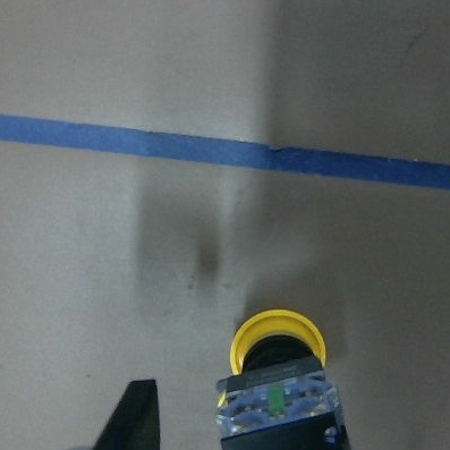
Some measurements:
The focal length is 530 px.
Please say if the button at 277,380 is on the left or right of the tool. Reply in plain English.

Horizontally, the button at 277,380 is offset from the gripper to the left.

